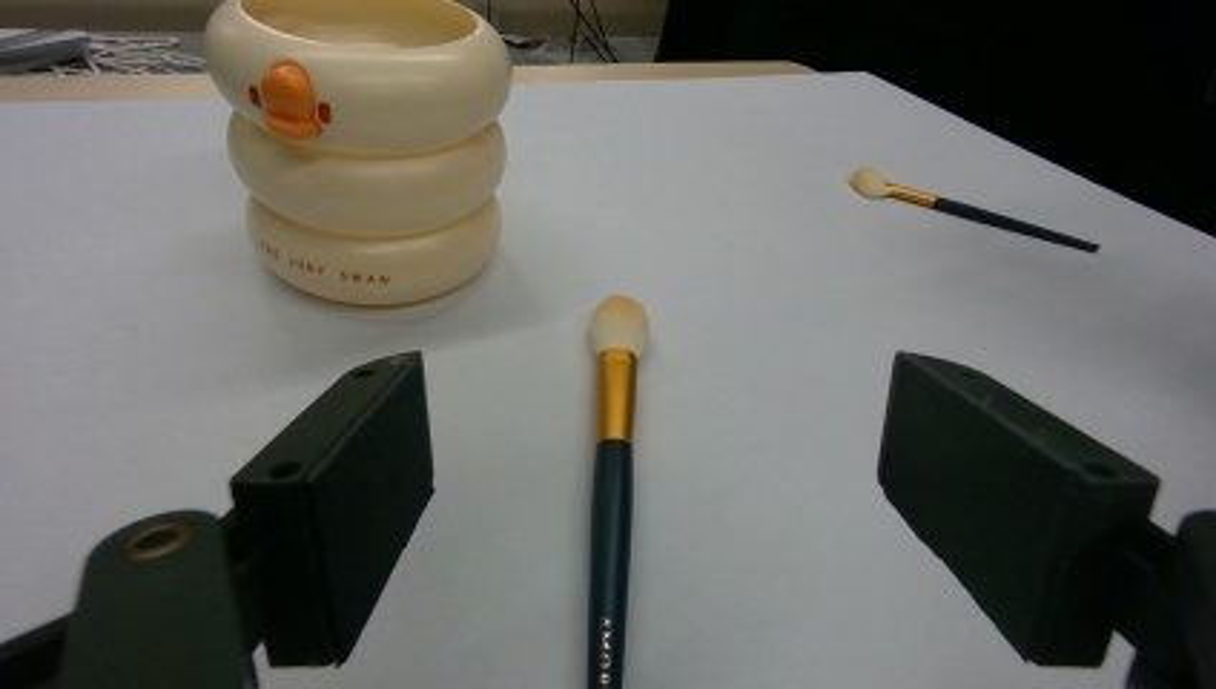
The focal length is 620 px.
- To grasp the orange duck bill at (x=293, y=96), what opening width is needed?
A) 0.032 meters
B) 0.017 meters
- B) 0.017 meters
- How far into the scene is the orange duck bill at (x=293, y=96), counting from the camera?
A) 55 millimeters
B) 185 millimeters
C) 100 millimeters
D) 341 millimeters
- B) 185 millimeters
